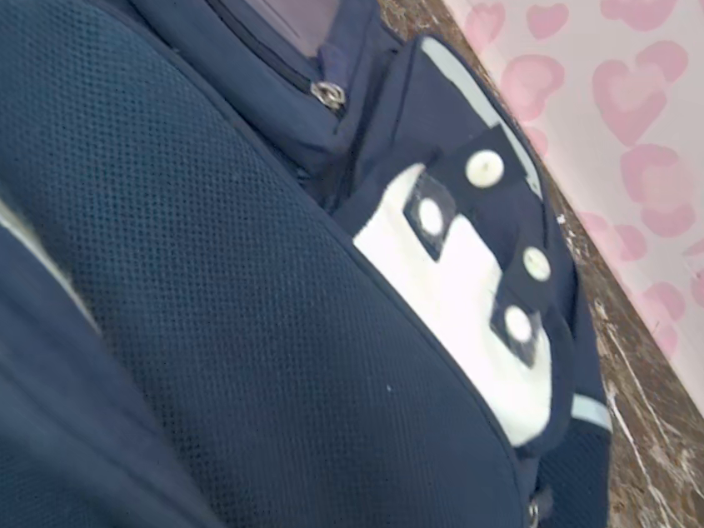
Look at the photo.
<question>How far does the camera sit from point (426, 119)? In centimetres, please.</question>
<answer>26.0 cm</answer>
<question>Which is closest to the camera between point (282, 199) and point (322, 129)?</question>
<answer>Point (282, 199)</answer>
<question>How far does point (619, 136) lie from the point of view of this shot? In centimetres, please.</question>
<answer>54.2 cm</answer>
<question>What's the camera depth reading for point (353, 410)? In centimetres, please.</question>
<answer>17.3 cm</answer>
<question>How far off is point (43, 82) from whoever took this picture? In centimetres, please.</question>
<answer>11.6 cm</answer>
